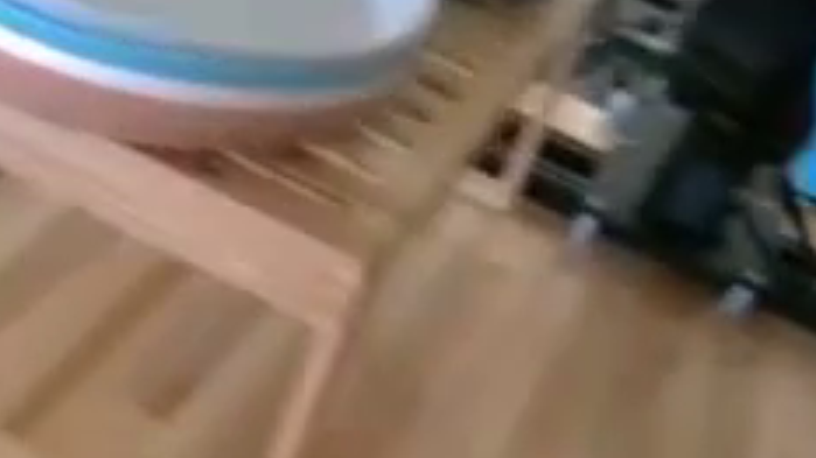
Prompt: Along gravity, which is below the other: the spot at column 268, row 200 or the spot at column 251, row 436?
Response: the spot at column 251, row 436

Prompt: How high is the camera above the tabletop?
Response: approximately 0.344 m

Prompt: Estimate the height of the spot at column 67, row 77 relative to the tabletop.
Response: approximately 0.187 m

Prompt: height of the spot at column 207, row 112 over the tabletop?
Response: approximately 0.188 m

